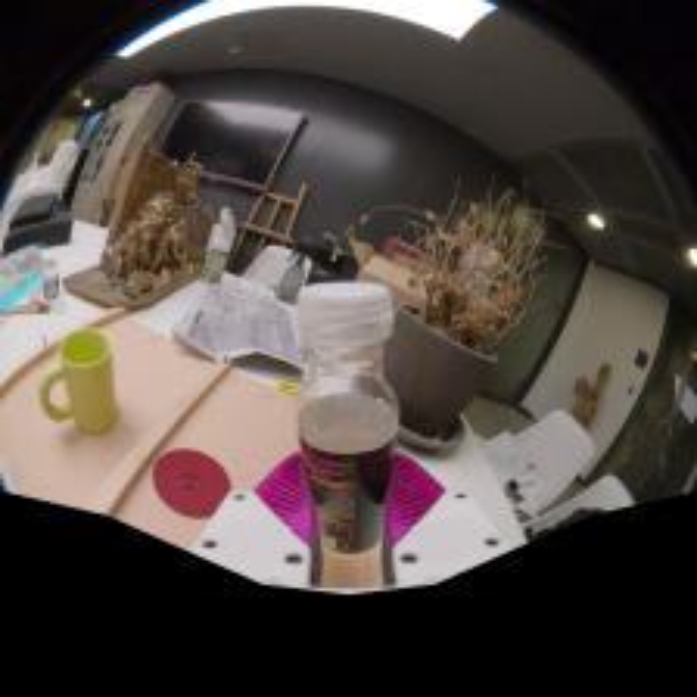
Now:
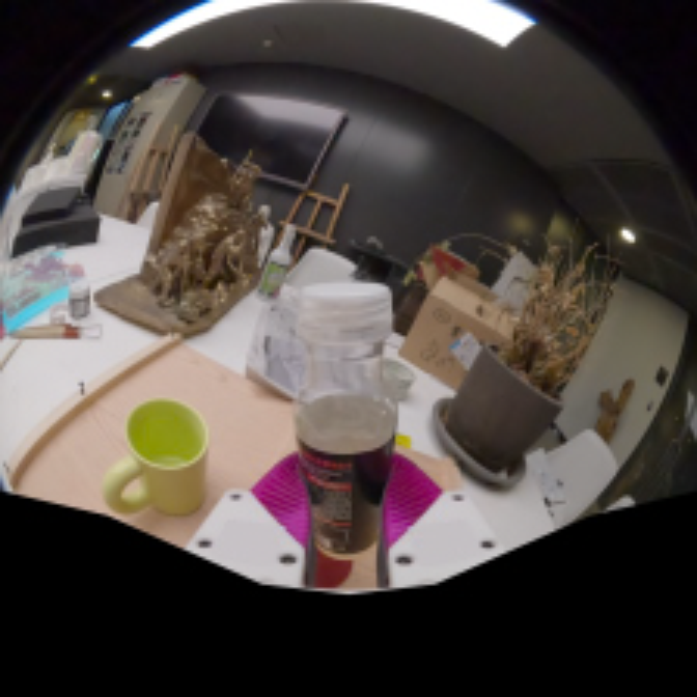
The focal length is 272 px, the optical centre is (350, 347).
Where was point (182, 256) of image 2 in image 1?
[129, 243]
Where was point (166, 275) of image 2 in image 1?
[117, 259]
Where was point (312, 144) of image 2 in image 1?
[272, 146]
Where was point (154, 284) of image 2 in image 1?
[108, 270]
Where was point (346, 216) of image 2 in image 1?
[304, 214]
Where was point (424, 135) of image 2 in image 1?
[382, 133]
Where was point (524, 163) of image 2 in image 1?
[484, 155]
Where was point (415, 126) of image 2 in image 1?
[373, 124]
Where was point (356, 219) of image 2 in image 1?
[314, 217]
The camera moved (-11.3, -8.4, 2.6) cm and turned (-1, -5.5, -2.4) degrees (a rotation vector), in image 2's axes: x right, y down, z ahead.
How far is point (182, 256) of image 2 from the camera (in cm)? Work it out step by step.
Match in image 1: (129, 243)
Lens distortion: too large to triangulate
Estimated depth ~ 42.3 cm
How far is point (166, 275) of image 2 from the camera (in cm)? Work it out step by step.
Match in image 1: (117, 259)
Lens distortion: too large to triangulate
Estimated depth ~ 42.4 cm
